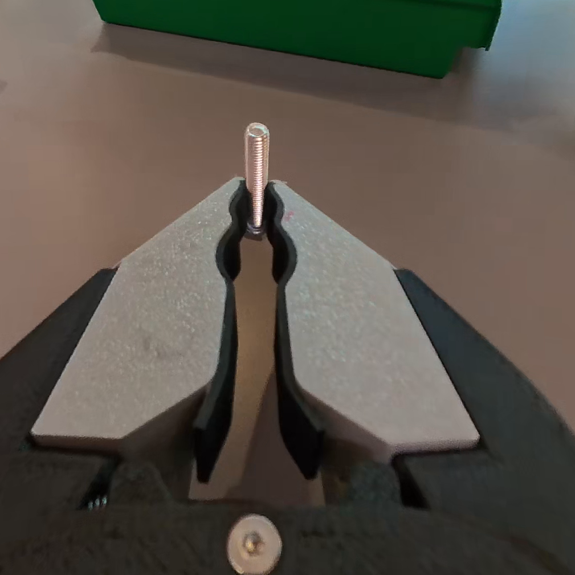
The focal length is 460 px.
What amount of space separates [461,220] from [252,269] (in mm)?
104

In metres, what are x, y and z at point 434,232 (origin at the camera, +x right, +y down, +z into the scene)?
(0.069, -0.029, 0.222)

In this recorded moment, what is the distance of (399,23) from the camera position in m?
0.254

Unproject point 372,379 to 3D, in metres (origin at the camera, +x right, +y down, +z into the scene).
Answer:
(0.013, 0.013, 0.076)

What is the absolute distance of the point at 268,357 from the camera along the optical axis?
0.191 m

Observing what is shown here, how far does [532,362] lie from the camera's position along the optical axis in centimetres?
19.0

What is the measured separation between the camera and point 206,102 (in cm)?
27.6

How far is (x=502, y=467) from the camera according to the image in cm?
6.7

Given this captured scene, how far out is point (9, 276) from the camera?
0.211 meters

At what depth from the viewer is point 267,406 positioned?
0.594ft

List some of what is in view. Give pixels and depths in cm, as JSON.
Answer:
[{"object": "table", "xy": [541, 182], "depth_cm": 23.7}]

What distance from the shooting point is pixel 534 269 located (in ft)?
0.691
